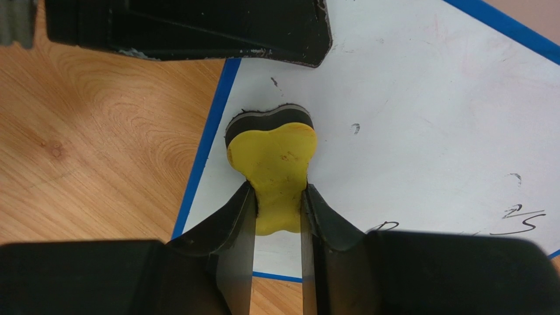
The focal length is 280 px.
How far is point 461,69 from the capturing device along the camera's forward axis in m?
0.126

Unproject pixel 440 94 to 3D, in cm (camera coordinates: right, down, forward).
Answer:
(7.7, -2.9, 13.2)

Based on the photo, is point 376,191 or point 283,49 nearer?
point 283,49

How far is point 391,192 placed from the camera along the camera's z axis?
0.167 meters

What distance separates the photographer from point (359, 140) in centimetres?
14.4

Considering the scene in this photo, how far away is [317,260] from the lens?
67 mm

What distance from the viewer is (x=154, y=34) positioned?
69 mm

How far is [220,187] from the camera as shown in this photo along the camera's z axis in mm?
168

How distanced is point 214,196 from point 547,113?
0.609 feet

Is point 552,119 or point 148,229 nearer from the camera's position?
point 552,119

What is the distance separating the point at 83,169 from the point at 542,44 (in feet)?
0.902

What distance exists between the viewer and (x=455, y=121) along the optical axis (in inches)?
5.60

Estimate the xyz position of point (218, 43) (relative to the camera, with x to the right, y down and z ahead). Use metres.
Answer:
(-0.018, -0.034, 0.085)

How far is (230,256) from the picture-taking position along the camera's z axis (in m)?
0.072

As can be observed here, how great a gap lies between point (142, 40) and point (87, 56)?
16.9cm

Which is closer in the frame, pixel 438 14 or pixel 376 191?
pixel 438 14

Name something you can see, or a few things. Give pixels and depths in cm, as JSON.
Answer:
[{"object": "black handwriting", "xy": [525, 223], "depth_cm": 19.0}, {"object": "yellow eraser", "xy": [276, 154], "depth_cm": 12.1}]

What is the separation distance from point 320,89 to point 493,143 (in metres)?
0.104
